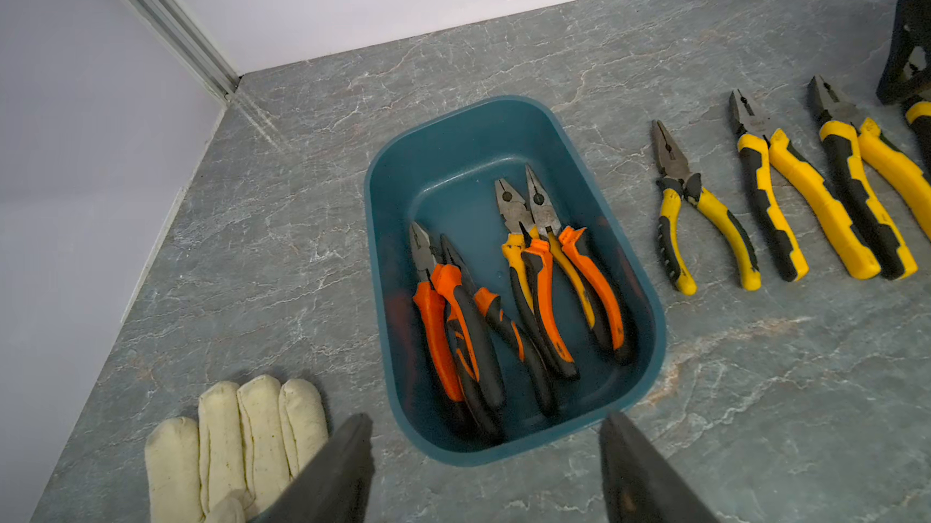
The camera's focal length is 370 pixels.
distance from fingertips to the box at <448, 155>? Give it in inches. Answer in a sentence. Distance is 10.8 inches.
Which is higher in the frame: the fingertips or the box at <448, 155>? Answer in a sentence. The box at <448, 155> is higher in the frame.
